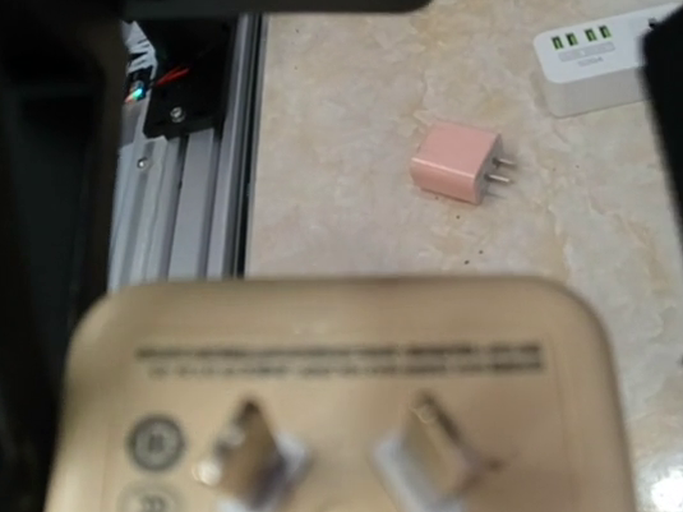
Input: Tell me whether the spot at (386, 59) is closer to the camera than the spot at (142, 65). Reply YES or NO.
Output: YES
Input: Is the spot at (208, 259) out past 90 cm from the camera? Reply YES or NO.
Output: NO
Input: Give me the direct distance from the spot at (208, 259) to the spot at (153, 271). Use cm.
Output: around 4 cm
